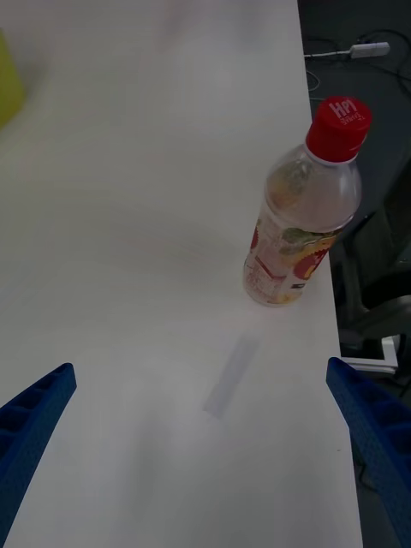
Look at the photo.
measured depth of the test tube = No test tube visible.
the bottle range from camera = 8.9 inches.
range to point (156, 500) = 10.9 inches.
farther of point (67, 221) and point (333, 108) = Point (67, 221).
